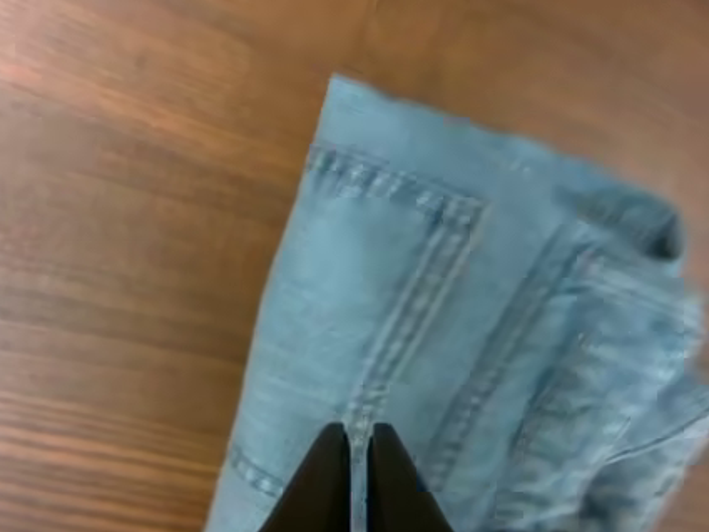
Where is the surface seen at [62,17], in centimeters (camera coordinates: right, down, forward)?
(-10.5, -8.9, 19.5)

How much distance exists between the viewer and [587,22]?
0.247 m

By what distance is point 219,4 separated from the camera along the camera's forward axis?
0.676 feet

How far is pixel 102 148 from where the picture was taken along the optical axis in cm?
21.0

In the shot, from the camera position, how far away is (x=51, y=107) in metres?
0.201

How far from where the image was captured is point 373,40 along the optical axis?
0.737 feet

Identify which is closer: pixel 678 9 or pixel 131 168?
pixel 131 168

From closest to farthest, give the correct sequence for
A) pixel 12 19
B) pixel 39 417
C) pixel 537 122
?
pixel 12 19 → pixel 39 417 → pixel 537 122

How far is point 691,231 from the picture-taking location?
29.6 centimetres

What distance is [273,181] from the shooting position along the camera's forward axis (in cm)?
23.0

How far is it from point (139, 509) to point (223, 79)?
0.652 ft

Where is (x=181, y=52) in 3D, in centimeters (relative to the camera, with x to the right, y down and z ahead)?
(-6.6, -8.2, 20.7)

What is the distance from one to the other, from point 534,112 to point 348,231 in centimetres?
10.6

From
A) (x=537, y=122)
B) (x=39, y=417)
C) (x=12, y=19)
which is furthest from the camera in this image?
(x=537, y=122)

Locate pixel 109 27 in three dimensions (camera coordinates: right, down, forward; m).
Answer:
(-0.090, -0.088, 0.199)

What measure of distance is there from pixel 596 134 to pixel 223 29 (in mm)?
181

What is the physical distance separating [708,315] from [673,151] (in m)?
0.107

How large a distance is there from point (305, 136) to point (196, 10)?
62 millimetres

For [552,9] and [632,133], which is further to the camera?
[632,133]

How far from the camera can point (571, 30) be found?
0.807ft

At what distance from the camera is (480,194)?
0.780 feet

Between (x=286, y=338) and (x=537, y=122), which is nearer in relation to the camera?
(x=286, y=338)

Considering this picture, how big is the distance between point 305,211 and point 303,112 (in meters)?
0.041
